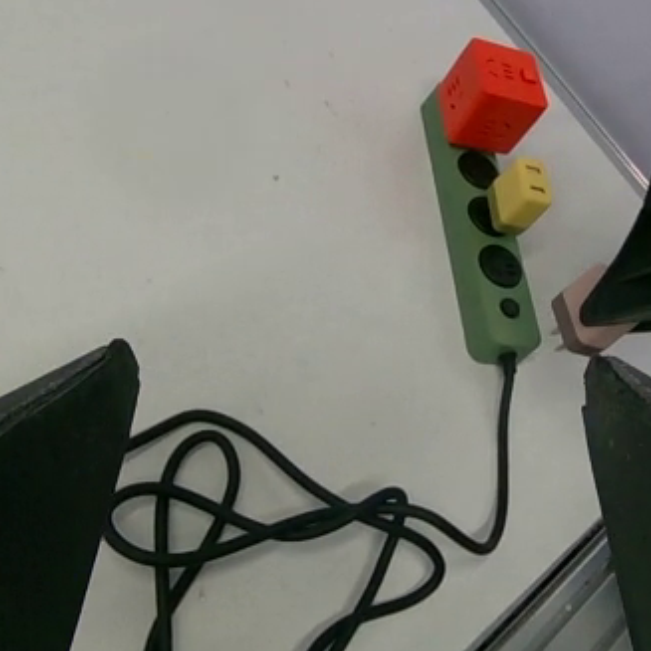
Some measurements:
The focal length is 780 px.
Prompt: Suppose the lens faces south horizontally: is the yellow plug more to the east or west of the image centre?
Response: west

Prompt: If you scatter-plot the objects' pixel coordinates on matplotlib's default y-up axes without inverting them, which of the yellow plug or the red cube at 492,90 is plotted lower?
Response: the red cube

